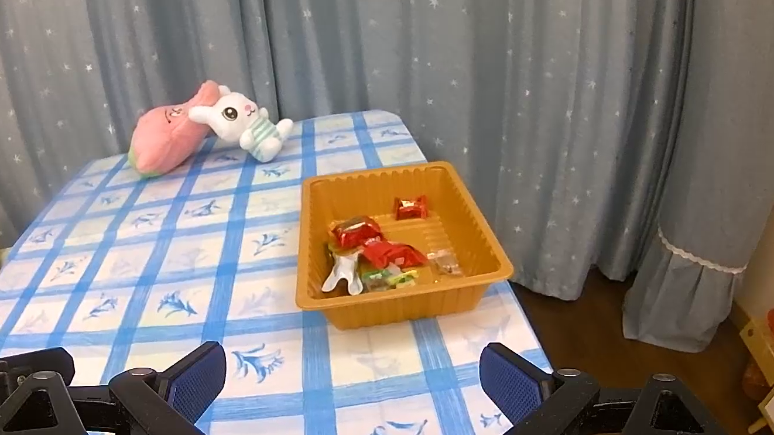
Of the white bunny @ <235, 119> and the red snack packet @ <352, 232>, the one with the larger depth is the white bunny.
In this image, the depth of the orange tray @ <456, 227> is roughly 0.554 meters.
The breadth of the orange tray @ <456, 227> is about 0.214 meters.
